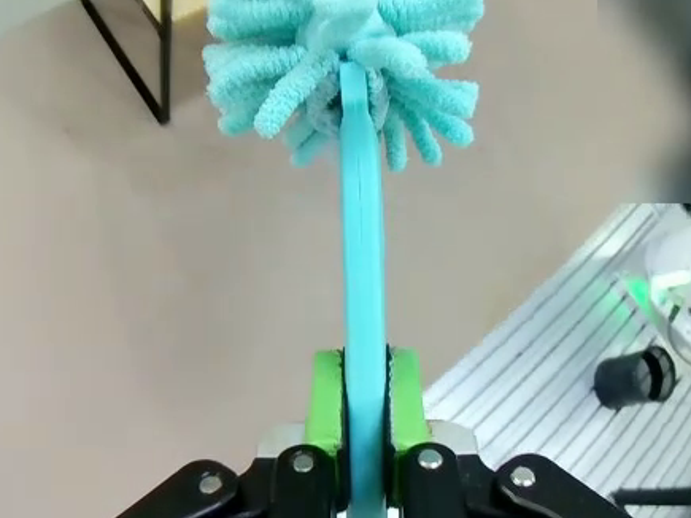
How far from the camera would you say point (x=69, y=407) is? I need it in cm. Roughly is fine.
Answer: Roughly 48 centimetres.
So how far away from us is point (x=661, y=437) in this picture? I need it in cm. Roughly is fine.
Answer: Roughly 81 centimetres.
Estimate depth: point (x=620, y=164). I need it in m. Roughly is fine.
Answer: Roughly 0.75 metres.
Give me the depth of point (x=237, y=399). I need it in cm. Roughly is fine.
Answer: Roughly 53 centimetres.
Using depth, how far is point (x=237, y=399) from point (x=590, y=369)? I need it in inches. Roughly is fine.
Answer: Roughly 22 inches.
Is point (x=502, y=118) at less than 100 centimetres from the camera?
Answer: Yes.
